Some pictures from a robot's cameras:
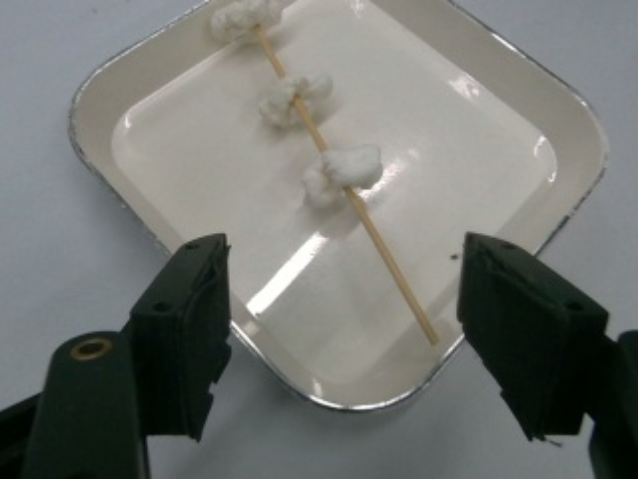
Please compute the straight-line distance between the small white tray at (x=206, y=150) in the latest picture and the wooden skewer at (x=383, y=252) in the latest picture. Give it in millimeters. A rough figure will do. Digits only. 75
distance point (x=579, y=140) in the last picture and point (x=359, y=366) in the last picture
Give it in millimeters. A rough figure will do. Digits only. 120
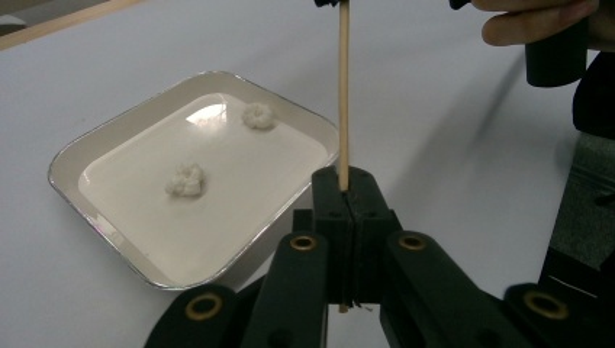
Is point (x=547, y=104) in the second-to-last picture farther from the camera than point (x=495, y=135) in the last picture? no
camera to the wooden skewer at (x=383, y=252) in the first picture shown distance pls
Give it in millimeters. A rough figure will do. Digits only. 153
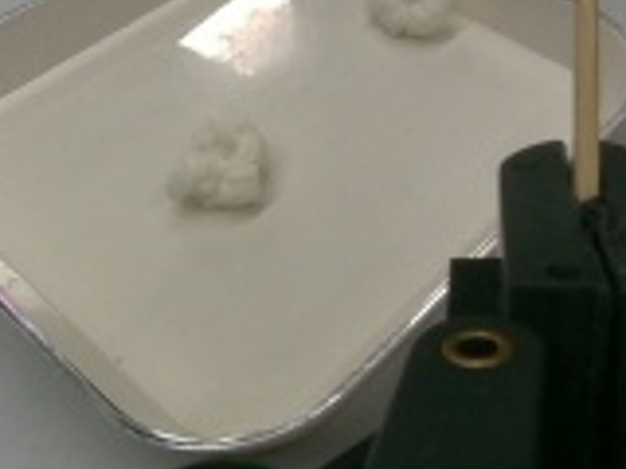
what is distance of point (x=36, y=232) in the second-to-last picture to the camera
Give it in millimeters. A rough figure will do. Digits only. 189
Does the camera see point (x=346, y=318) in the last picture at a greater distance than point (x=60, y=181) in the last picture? no
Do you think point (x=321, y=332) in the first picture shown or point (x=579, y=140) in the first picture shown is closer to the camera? point (x=321, y=332) in the first picture shown
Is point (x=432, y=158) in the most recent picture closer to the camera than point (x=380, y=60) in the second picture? yes
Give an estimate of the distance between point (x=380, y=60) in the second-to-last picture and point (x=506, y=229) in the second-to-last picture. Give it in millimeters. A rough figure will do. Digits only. 200
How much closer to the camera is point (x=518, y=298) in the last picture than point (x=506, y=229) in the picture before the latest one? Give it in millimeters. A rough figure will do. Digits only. 112
